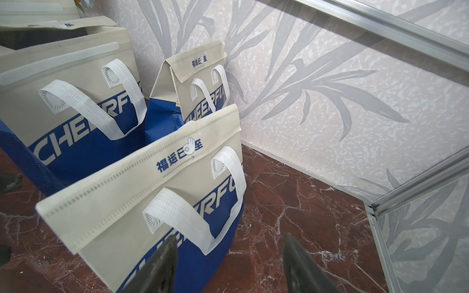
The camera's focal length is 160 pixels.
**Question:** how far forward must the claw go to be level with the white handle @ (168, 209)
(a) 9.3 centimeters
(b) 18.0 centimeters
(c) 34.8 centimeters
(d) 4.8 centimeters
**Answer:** d

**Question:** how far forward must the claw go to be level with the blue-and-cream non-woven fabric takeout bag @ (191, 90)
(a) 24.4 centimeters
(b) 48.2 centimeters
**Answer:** a

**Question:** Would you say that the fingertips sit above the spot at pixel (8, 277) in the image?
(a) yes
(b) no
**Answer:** a

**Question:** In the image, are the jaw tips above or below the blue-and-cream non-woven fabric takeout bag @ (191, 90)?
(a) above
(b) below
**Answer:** b

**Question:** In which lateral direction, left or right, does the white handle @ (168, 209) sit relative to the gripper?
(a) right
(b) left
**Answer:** b

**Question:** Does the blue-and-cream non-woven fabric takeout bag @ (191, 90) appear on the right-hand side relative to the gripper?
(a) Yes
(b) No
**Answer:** b

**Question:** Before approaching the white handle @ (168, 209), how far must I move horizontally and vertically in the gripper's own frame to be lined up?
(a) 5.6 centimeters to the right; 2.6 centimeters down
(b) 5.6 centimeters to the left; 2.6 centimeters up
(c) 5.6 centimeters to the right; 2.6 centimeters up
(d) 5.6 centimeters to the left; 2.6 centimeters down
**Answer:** d

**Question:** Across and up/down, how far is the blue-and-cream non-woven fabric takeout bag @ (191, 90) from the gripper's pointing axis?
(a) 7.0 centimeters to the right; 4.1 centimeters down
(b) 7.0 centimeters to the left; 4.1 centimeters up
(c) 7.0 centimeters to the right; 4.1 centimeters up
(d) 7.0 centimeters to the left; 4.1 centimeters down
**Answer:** b

